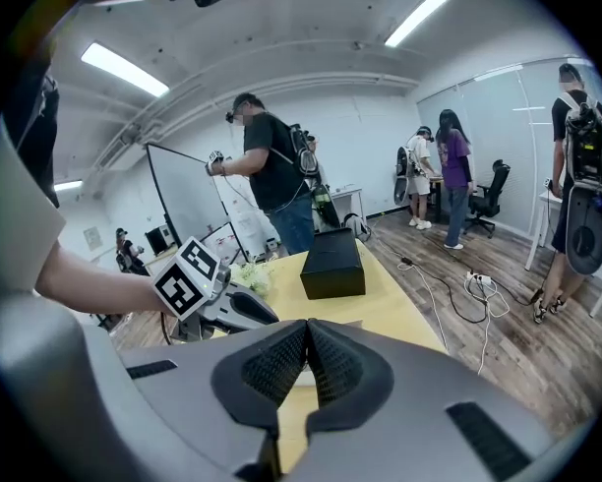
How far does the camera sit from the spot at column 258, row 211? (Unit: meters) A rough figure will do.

3.14

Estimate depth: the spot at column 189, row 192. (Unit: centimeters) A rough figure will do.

139

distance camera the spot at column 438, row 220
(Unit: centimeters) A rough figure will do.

224

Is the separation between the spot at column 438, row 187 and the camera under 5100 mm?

Yes

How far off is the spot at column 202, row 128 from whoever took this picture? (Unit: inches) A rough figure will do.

95

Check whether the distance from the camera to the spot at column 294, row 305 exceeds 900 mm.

No

